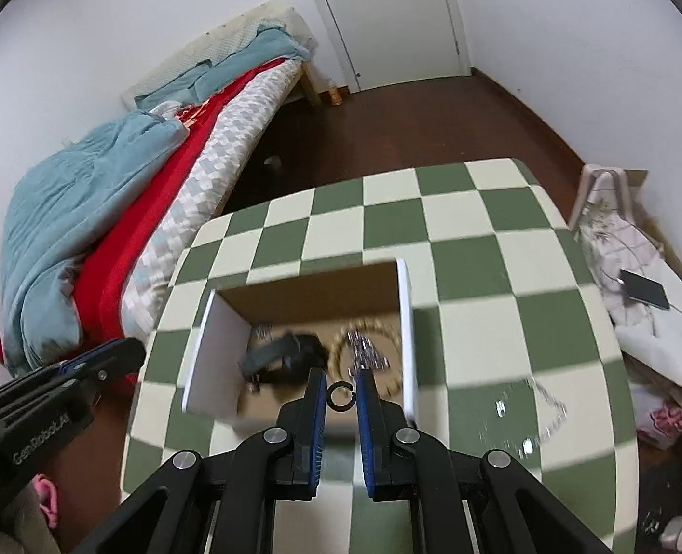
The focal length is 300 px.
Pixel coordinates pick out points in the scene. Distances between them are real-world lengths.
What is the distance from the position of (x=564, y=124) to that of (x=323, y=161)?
1085 millimetres

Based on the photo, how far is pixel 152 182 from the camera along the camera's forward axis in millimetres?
625

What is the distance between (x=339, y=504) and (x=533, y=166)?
1236 millimetres

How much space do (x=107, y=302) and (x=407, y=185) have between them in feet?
1.620

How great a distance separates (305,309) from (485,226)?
20.7 cm

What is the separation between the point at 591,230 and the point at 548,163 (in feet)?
2.121

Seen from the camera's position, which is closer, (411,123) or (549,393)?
(549,393)

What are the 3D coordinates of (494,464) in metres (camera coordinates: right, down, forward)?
(0.036, 0.043, 0.053)

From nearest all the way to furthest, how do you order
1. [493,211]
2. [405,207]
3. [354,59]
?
[493,211] → [405,207] → [354,59]

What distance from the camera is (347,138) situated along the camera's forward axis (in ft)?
4.617

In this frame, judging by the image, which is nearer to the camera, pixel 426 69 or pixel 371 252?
pixel 371 252

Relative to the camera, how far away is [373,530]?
157 millimetres

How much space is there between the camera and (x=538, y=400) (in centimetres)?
17.7

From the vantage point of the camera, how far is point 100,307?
14.88 inches

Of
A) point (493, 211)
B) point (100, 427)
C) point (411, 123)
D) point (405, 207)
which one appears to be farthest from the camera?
point (411, 123)

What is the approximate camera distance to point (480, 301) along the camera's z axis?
0.244 meters

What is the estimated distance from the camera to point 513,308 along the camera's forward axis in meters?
0.229

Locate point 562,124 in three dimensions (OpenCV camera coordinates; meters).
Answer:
(0.877, -0.636, 0.824)

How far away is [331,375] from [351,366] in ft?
0.063

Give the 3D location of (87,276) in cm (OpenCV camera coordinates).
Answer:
(-51.6, -1.5, 44.4)

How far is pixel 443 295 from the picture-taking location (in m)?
0.260

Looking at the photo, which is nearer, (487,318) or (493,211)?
(487,318)

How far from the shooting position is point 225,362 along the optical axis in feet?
0.817
